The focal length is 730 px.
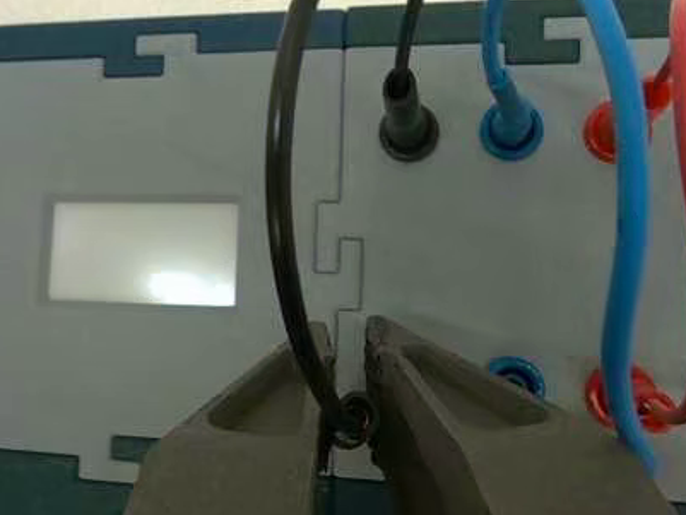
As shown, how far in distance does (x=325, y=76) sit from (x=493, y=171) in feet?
0.15

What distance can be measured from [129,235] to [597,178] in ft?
0.37

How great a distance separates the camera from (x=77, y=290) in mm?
180

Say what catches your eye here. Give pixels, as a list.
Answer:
- black jumper wire (281, 151)

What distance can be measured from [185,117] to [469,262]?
0.08m

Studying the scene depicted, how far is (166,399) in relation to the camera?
17.5 cm

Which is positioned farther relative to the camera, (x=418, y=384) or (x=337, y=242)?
(x=337, y=242)

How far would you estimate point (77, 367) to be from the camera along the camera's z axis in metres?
0.18

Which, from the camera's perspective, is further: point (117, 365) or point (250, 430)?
point (117, 365)

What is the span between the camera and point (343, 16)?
0.18 metres

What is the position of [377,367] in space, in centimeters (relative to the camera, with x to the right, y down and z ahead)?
(0.6, 1.8, 12.4)

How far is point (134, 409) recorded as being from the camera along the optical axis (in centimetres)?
17.6

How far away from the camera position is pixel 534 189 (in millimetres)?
166

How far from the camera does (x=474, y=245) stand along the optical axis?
0.549 feet

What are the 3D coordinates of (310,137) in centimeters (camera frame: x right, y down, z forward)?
(-0.8, -2.9, 17.5)

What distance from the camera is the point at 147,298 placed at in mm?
178

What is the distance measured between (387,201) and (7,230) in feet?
0.32

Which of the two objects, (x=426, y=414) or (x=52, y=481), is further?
(x=52, y=481)
